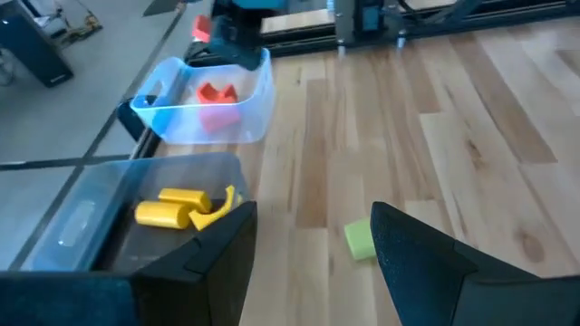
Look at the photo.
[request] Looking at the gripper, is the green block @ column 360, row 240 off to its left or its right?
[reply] right
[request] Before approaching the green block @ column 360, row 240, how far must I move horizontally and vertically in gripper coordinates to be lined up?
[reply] 5.7 cm right; 11.3 cm down
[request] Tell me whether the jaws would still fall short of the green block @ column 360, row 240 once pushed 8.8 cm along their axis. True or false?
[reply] true
